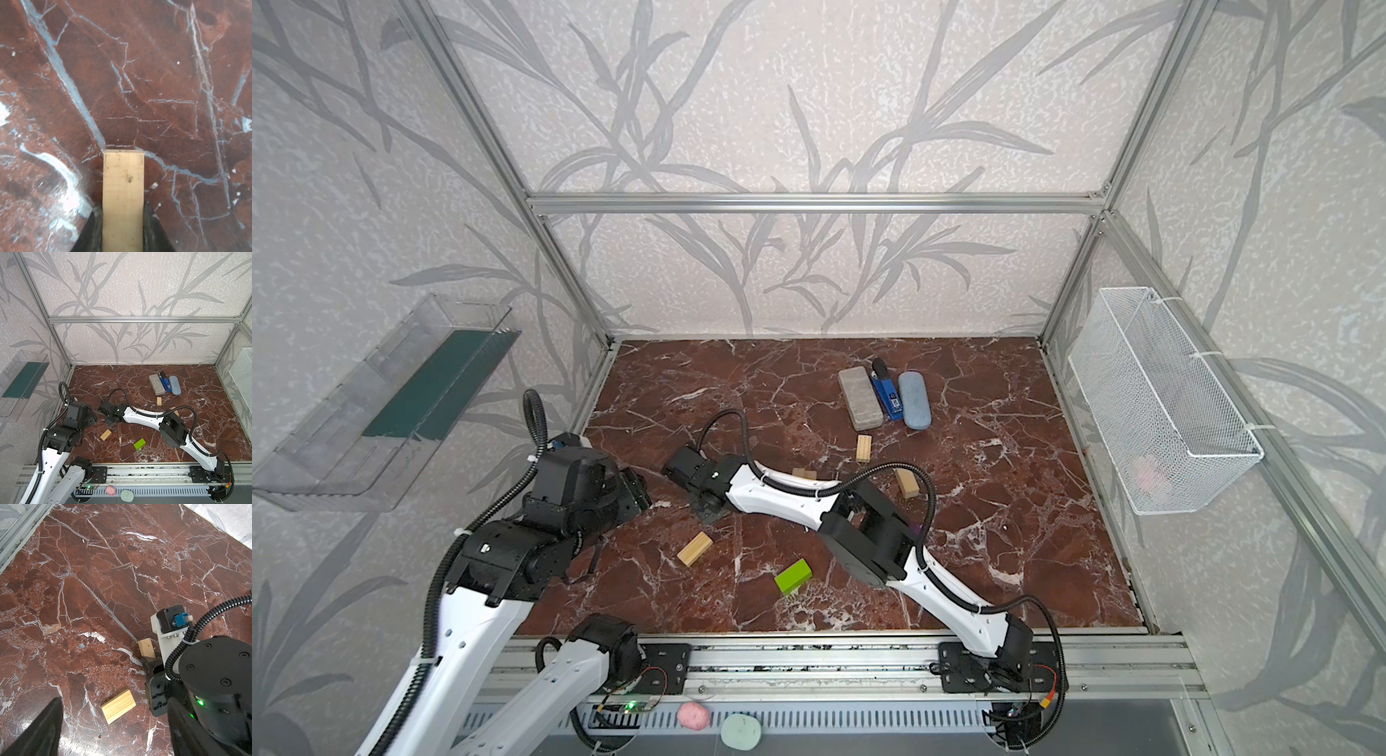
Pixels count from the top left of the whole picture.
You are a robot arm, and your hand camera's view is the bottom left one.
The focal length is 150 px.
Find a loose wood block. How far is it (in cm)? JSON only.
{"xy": [118, 706], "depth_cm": 27.6}
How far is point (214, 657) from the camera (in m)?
0.123
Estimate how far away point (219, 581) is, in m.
0.430
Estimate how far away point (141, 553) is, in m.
0.388
